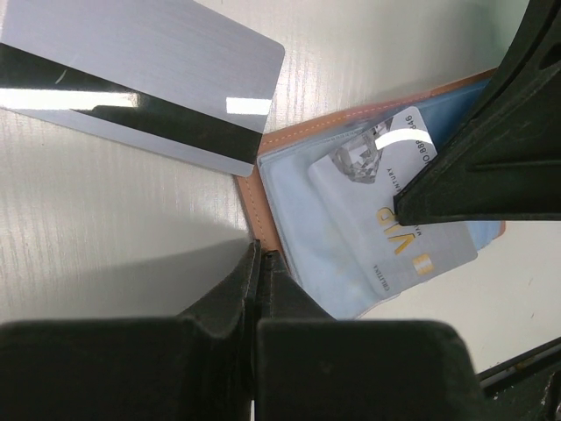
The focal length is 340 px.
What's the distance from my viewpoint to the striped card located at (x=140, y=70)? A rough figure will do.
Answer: 5 inches
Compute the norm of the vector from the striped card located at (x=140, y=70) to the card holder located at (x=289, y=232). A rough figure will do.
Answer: 3 inches
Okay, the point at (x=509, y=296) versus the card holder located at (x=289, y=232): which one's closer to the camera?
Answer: The card holder located at (x=289, y=232)
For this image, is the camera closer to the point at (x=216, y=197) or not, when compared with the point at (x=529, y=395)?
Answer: Yes
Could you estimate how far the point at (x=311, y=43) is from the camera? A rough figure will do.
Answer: 6 inches
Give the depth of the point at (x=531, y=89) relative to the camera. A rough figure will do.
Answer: 5 inches
